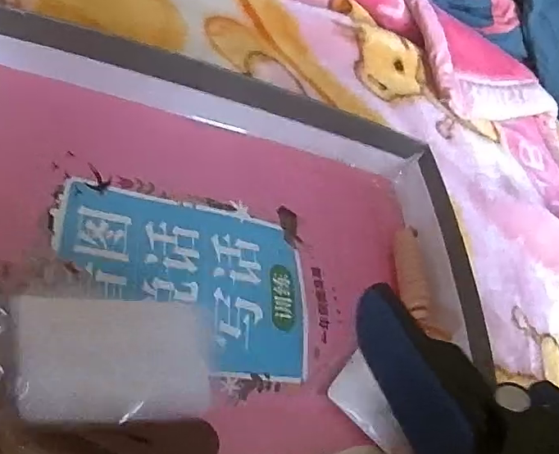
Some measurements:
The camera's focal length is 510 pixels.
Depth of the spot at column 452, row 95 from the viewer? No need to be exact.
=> 45 centimetres
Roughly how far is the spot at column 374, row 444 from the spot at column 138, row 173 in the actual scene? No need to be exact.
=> 18 centimetres
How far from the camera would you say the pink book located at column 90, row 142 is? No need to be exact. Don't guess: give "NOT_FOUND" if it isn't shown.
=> 24 centimetres
